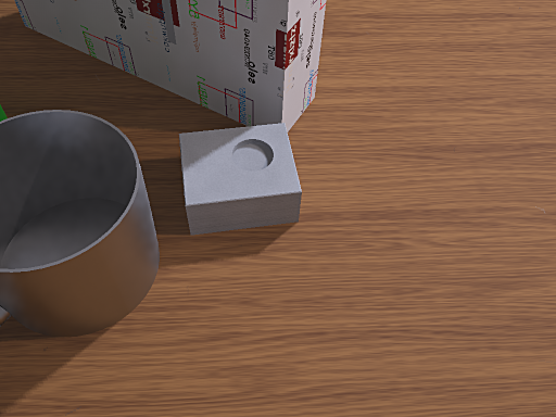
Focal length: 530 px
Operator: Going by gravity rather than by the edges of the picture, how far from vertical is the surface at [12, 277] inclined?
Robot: 1 deg
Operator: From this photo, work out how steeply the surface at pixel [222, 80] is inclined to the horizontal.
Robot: 90 deg
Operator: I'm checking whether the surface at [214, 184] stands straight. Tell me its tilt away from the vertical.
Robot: 90 deg
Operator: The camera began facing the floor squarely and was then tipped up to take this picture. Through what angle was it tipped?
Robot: 35 deg
